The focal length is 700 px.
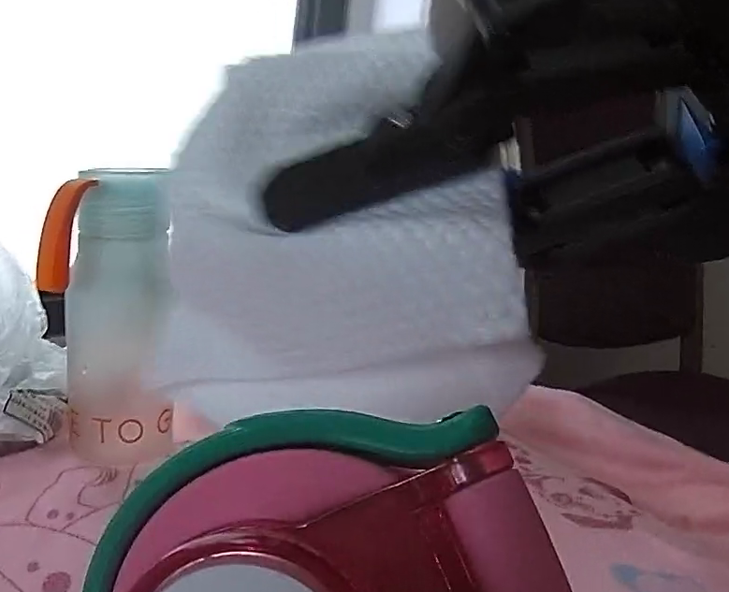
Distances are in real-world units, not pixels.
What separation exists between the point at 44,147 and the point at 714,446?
2.127 ft

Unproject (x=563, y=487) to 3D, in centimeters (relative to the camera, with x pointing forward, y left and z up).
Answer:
(41.0, -12.6, -11.5)

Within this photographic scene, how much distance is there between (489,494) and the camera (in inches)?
3.64

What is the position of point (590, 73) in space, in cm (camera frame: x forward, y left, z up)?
(14.2, -4.9, 5.0)

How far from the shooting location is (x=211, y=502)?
0.095 metres

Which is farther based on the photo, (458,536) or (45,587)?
(45,587)

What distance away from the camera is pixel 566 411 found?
53.1cm

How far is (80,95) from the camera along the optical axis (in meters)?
0.599

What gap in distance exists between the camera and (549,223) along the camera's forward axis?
0.188 meters

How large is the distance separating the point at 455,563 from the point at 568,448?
1.433 feet

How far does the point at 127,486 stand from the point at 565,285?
44.9cm

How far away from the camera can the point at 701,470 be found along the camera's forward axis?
1.485ft

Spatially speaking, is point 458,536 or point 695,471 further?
point 695,471

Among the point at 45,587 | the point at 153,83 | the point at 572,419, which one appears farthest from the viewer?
the point at 153,83

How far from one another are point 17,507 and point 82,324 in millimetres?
104

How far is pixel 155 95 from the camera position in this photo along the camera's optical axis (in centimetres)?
64.1

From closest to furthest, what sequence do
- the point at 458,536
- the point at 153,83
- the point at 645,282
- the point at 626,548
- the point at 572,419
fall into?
the point at 458,536 → the point at 626,548 → the point at 572,419 → the point at 153,83 → the point at 645,282

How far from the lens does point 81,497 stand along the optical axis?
325 mm

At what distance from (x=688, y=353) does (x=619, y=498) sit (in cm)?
44.3

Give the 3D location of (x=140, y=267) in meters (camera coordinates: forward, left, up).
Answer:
(0.358, 0.118, 0.018)

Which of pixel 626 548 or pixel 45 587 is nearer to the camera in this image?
pixel 45 587

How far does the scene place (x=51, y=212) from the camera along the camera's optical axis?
32.3 cm

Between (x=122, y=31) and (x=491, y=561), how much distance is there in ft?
2.104
